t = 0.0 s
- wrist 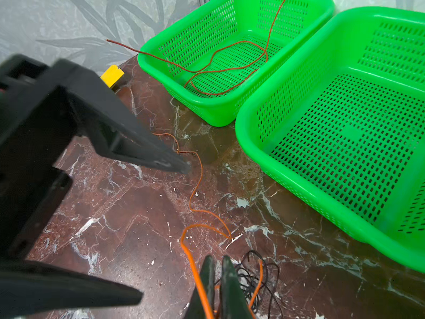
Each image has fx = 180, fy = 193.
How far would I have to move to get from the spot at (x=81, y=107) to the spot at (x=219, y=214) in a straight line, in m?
roughly 0.229 meters
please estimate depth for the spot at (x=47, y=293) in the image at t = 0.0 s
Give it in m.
Estimated at 0.070 meters.
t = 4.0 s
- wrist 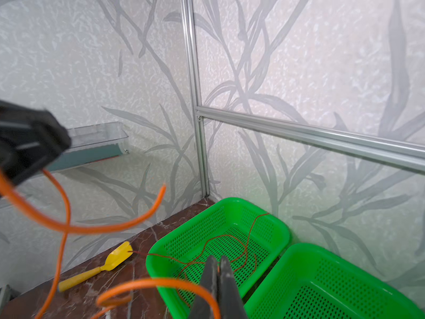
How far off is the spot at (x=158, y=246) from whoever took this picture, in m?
Roughly 0.522 meters from the viewpoint.
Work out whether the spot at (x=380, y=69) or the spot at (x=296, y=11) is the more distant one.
It would be the spot at (x=296, y=11).
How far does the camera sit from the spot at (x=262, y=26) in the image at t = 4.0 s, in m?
The depth is 0.447 meters.
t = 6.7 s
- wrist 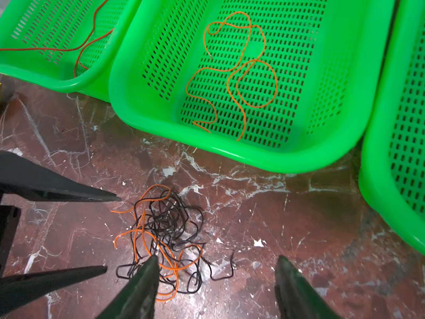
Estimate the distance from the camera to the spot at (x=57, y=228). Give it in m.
0.297 meters.
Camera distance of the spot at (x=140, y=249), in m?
About 0.255 meters from the camera.
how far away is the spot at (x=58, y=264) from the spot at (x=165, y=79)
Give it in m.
Just about 0.315 meters.
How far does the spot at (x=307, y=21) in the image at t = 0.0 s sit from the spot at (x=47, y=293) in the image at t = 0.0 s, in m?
I get 0.557 meters.
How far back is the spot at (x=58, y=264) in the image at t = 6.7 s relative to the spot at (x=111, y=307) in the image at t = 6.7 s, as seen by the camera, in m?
Approximately 0.219 meters.
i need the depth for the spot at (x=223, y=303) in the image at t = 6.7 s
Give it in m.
Close to 0.214 meters.
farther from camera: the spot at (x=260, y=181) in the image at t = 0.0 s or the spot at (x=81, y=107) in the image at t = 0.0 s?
The spot at (x=260, y=181) in the image at t = 0.0 s is further.
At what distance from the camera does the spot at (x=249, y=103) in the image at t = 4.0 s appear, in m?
About 0.548 meters from the camera.
